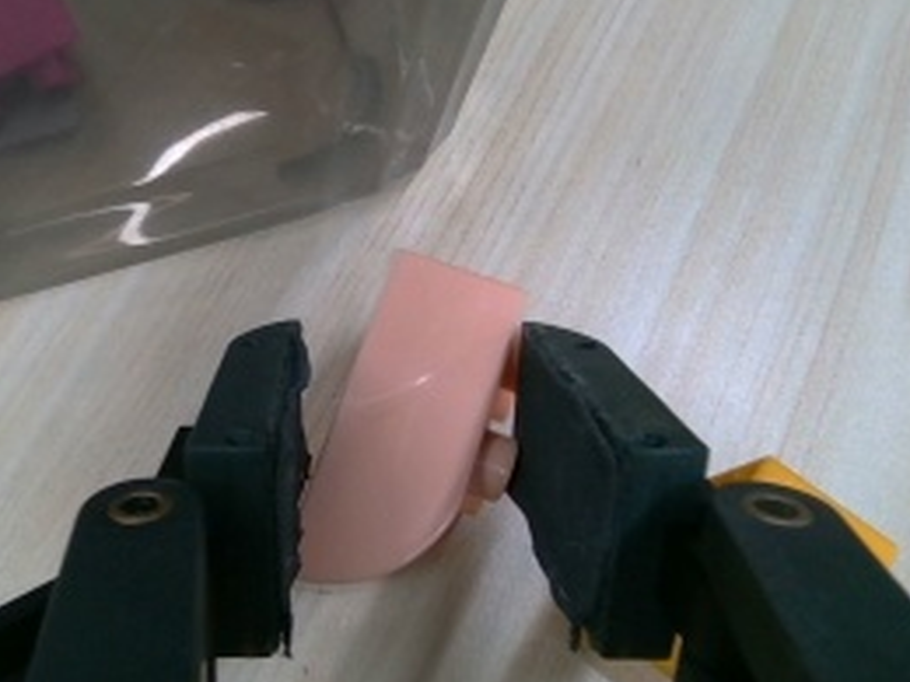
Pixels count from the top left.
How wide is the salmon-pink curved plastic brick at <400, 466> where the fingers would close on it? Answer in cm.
2.3
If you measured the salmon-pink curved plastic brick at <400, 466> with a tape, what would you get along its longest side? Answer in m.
0.043
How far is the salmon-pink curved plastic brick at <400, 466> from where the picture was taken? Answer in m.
0.096
